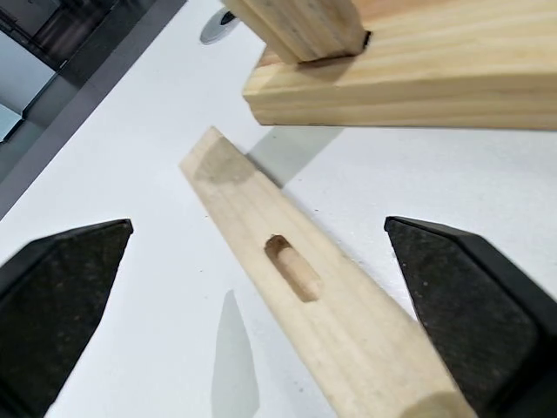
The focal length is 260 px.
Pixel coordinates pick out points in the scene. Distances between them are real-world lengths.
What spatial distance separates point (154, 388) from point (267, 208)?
0.359ft

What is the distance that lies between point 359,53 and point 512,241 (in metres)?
0.109

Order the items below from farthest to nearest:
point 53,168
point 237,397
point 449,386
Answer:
point 53,168 > point 237,397 > point 449,386

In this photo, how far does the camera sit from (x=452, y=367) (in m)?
0.064

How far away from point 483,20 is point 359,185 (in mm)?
83

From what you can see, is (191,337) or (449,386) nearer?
(449,386)

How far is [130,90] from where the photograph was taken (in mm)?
386

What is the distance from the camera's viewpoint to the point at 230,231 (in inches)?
5.49

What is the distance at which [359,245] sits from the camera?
0.118m

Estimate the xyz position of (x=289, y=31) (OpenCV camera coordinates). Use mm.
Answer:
(5, -92, 128)

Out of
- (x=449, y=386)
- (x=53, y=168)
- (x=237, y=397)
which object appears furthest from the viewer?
(x=53, y=168)

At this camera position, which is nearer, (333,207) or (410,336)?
(410,336)

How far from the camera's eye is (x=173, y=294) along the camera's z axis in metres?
0.161

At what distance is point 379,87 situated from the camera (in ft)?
0.403

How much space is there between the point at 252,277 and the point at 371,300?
5.2cm

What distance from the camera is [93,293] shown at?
0.254 ft

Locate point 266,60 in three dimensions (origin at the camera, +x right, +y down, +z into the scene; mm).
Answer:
(-8, -108, 178)

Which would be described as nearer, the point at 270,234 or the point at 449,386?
the point at 449,386

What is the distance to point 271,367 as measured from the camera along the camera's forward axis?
0.364 feet

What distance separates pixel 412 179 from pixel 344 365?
0.083 m

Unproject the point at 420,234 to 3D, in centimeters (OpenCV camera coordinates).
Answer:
(4.1, 0.4, 7.6)

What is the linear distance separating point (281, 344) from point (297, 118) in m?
0.132

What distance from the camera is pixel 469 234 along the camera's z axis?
0.214 feet
